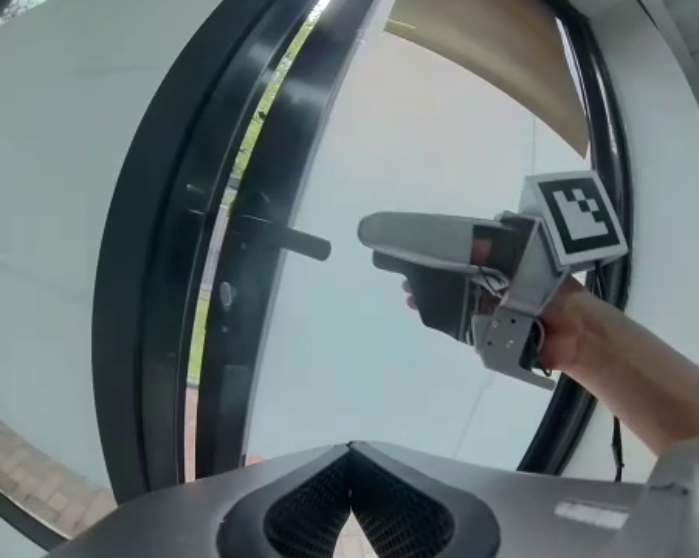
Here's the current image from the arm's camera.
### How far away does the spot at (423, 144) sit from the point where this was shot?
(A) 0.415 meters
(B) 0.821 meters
A

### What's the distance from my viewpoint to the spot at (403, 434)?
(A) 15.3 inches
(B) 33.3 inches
A

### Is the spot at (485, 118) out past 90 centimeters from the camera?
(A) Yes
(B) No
B

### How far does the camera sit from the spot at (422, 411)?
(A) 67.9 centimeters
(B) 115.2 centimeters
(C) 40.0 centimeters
C

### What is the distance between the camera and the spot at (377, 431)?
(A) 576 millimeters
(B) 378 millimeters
B

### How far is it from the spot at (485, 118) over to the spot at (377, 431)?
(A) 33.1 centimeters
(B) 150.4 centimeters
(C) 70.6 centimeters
C

